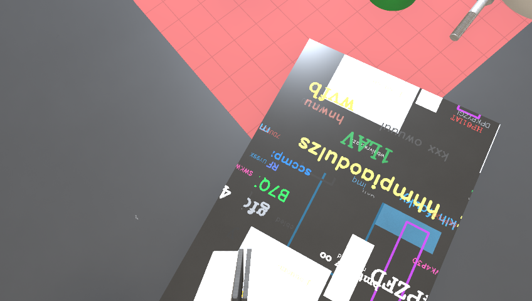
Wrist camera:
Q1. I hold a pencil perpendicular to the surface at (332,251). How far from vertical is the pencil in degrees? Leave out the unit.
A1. 0

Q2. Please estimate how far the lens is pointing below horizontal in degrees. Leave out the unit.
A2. 75

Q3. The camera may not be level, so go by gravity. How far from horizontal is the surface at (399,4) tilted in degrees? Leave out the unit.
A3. 84

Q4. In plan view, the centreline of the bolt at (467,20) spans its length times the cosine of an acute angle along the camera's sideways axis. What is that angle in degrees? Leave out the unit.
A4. 50

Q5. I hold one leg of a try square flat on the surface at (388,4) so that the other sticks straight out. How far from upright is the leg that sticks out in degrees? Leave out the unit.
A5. 84

